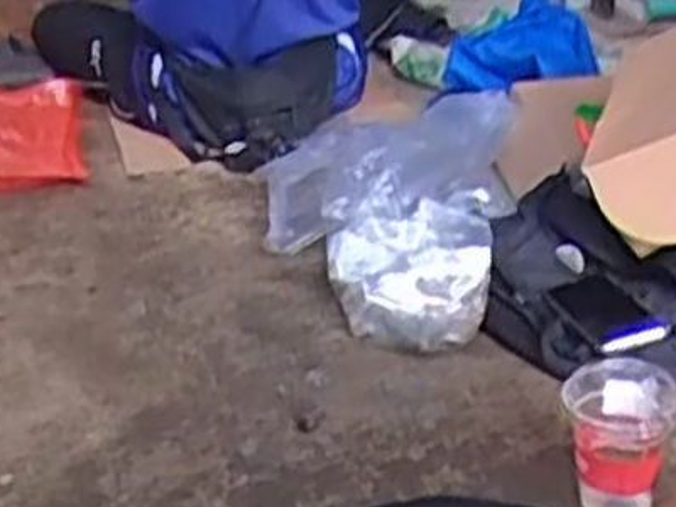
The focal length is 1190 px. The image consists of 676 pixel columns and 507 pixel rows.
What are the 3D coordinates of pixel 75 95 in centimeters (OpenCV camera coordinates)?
(-45.5, -27.4, 203.4)

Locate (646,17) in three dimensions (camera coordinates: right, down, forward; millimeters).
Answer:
(605, -464, 2388)

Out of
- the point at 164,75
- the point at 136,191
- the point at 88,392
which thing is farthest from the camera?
the point at 164,75

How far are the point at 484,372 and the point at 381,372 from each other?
10.6cm

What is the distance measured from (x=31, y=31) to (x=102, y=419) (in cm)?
130.5

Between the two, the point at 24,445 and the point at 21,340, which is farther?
the point at 21,340

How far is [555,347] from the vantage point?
1281 millimetres

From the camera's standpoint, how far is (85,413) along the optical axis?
119.9cm

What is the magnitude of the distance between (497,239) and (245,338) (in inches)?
12.38

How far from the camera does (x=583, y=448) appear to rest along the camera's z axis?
1.044m

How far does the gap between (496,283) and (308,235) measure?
323 millimetres

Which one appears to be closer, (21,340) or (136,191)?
(21,340)

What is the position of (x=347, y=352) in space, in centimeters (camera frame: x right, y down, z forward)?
(1.0, 10.7, 129.9)

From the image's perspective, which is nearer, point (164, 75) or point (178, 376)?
point (178, 376)

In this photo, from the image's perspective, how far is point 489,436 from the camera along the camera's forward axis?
1.145 metres

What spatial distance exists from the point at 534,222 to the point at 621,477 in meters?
0.504

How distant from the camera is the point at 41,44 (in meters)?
2.215

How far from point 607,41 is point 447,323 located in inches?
47.49

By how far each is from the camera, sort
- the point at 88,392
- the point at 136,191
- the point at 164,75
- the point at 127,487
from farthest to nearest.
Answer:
the point at 164,75, the point at 136,191, the point at 88,392, the point at 127,487

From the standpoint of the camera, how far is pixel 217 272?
1498 millimetres

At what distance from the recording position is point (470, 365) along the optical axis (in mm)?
1258

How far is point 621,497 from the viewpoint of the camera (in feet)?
3.374

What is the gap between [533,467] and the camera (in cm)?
110.3
